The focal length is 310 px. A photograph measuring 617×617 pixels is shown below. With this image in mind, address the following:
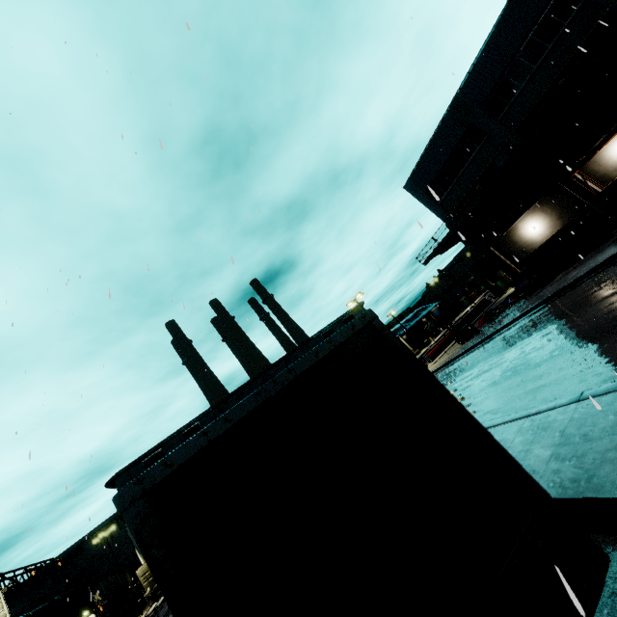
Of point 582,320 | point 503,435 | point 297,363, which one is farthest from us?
point 582,320

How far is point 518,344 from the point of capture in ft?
46.1

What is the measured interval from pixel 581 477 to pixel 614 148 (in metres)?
25.6

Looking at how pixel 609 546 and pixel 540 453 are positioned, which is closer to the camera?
pixel 609 546

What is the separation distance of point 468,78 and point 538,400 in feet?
87.1

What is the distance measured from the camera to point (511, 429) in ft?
23.5

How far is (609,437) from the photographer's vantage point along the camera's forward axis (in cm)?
468

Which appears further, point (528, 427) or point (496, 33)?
point (496, 33)

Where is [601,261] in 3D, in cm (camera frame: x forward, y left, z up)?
(1413, -1340, 214)

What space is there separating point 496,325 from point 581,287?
7.47 meters

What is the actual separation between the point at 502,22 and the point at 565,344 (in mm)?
24088

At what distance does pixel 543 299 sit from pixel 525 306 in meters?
2.44

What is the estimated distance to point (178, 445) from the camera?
90.0 inches

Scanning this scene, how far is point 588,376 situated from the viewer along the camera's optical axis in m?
7.20

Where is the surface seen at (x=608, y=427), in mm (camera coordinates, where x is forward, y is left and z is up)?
(4863, -4734, -1877)

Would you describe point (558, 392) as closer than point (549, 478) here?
No

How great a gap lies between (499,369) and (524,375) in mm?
2808

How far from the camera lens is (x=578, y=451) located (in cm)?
491

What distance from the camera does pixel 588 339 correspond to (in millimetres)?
8883

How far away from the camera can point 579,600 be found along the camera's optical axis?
2.25m

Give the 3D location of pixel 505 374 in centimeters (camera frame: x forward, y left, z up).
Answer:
(1180, -754, -253)

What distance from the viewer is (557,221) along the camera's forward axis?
941 inches

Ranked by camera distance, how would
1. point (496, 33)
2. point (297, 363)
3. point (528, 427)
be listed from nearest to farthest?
point (297, 363) < point (528, 427) < point (496, 33)
